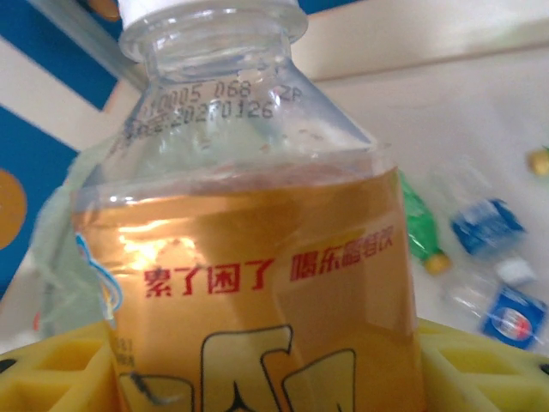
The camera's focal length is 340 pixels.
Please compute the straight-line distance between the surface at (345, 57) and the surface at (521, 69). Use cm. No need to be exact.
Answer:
Estimated: 28cm.
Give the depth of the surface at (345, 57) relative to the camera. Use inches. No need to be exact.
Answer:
I'd estimate 25in.
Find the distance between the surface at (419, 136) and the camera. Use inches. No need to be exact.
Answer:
Close to 20in.
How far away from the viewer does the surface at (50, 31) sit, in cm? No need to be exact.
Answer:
Roughly 67cm from the viewpoint.
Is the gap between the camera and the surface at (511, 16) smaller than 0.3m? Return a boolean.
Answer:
false
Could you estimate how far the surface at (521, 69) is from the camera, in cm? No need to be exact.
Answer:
49cm or so.
